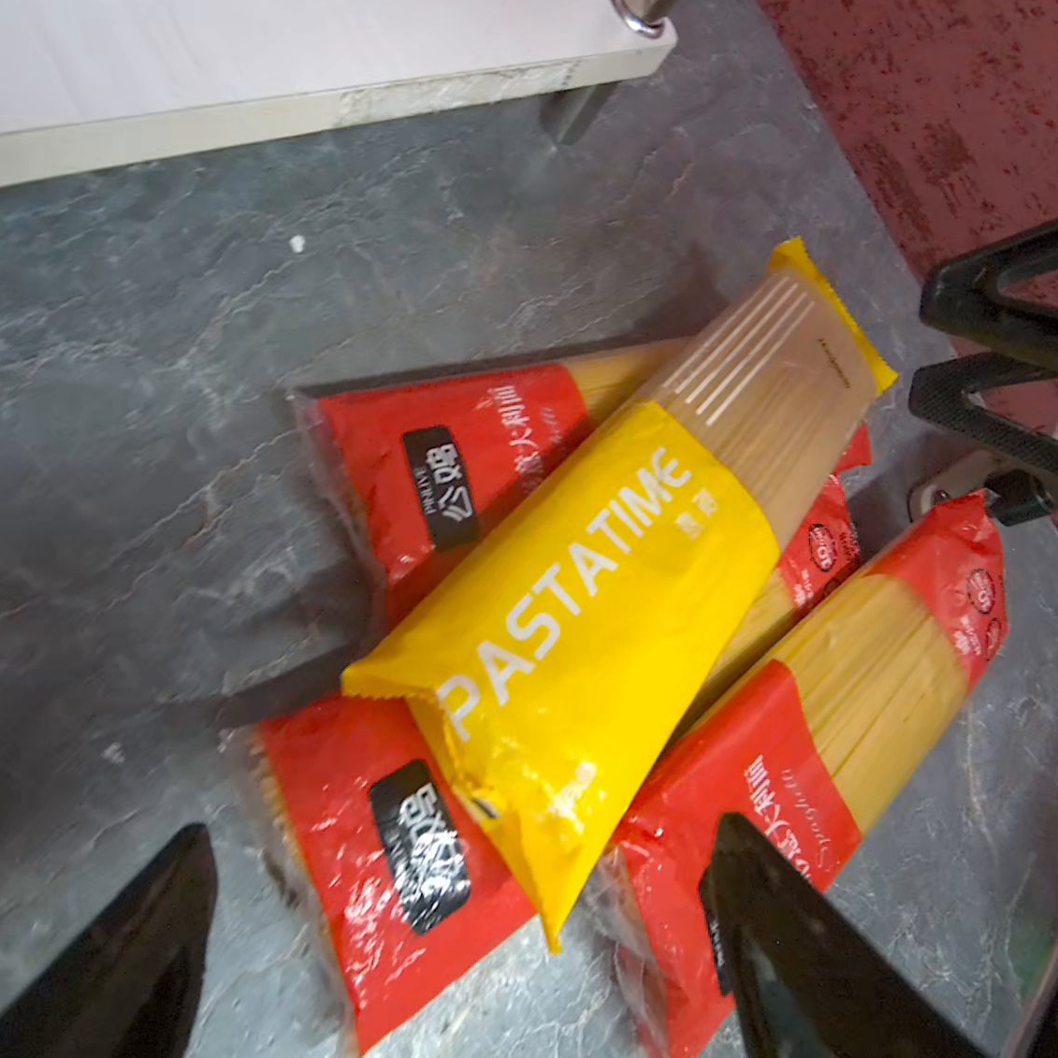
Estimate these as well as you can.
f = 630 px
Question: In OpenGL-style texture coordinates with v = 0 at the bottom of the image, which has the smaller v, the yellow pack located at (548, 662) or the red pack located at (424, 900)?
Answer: The red pack.

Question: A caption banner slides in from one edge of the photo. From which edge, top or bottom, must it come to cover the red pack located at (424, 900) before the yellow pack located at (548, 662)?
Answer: Bottom.

